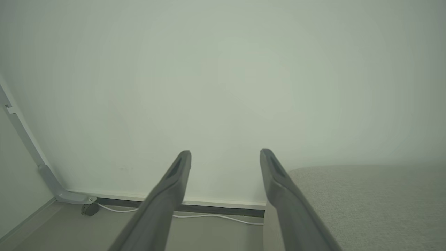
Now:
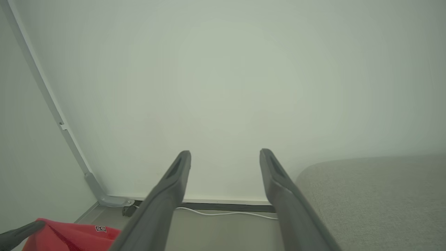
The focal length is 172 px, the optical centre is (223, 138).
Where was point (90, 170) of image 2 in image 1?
[45, 163]
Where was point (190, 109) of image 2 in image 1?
[159, 98]
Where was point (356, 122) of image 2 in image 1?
[342, 125]
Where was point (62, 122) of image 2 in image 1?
[9, 105]
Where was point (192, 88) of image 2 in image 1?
[161, 74]
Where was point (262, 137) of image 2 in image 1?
[240, 135]
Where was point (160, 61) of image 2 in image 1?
[122, 37]
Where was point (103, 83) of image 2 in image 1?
[56, 61]
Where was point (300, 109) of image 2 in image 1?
[282, 107]
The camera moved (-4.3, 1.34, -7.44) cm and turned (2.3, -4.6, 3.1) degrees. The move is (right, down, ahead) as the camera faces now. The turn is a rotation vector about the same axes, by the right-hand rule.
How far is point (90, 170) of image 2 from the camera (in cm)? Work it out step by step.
In image 1: (45, 163)
Lens distortion: too large to triangulate
Estimated depth ≈ 87.7 cm
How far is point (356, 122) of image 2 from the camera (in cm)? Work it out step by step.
In image 1: (342, 125)
Lens distortion: small
With the camera's turn undone = (342, 125) rotated by (-2.3, 4.6, -3.1) degrees = (362, 124)
Shift in x = 362 − 356 = 6 px, too small to triangulate
Estimated depth ≈ 53.9 cm
